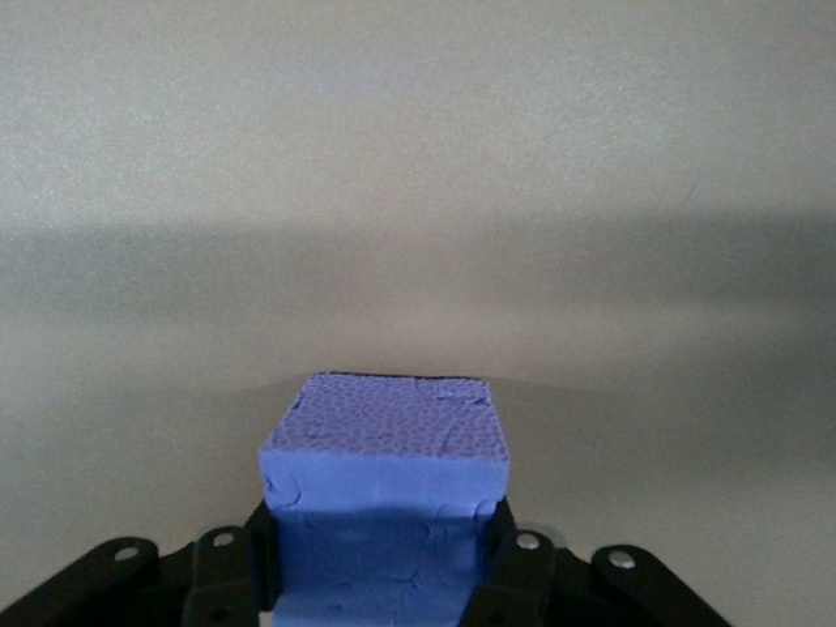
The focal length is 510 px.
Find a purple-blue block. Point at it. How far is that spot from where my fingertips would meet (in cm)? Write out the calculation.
Where the fingertips would meet: pixel (390, 510), depth ≈ 16.4 cm
Purple-blue block: pixel (384, 469), depth ≈ 12.4 cm
Forward = object depth - fingertip depth = 12.4 - 16.4 = -4.0 cm
Right of the fingertips ≈ 0.1 cm
Down from the fingertips ≈ -2.5 cm
Total distance = √(forward² + right² + down²) = √((-4.0)² + 0.1² + (-2.5)²) = 4.7 cm
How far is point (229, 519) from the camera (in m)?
0.188
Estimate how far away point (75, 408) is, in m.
0.177
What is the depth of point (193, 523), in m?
0.189
